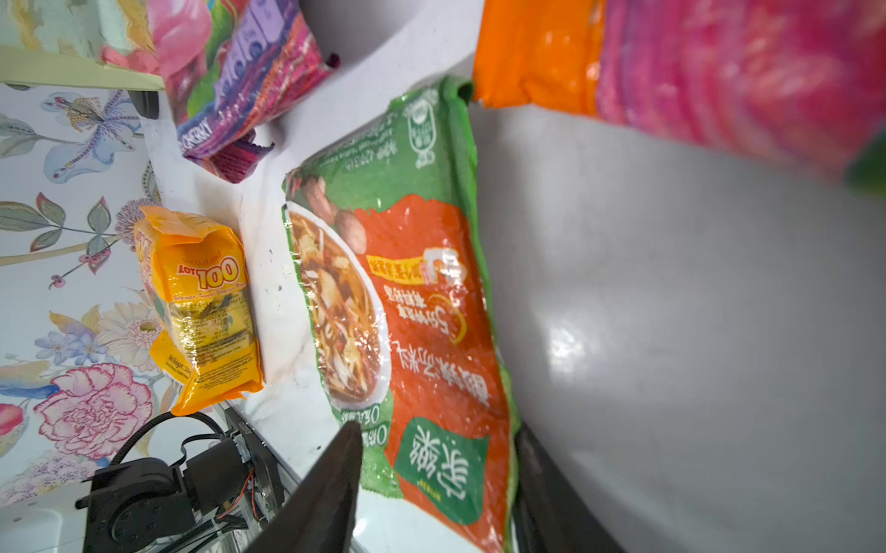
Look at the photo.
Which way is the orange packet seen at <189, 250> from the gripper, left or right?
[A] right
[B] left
B
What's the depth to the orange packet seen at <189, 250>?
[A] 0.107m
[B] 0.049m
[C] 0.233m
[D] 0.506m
C
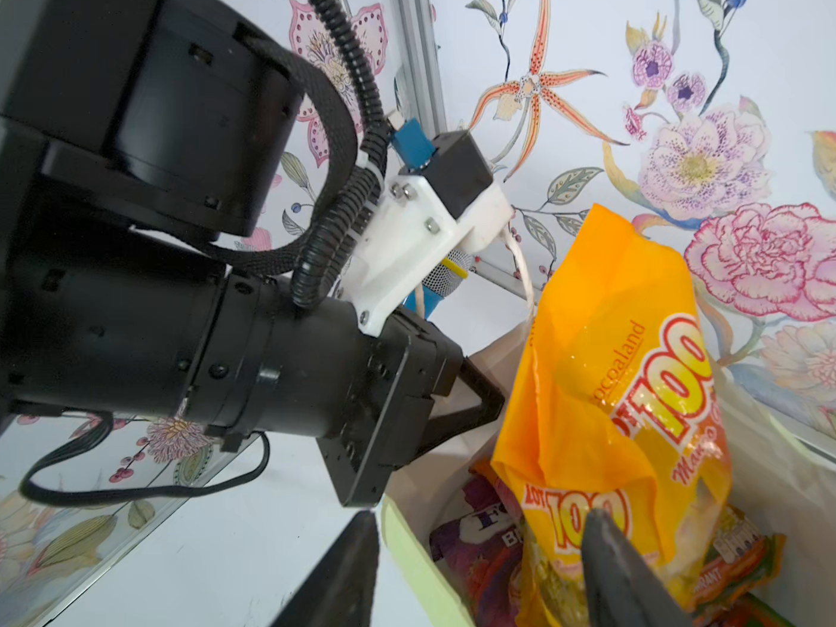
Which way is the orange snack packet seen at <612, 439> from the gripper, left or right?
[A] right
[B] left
A
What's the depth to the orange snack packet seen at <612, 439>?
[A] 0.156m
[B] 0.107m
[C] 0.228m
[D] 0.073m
A
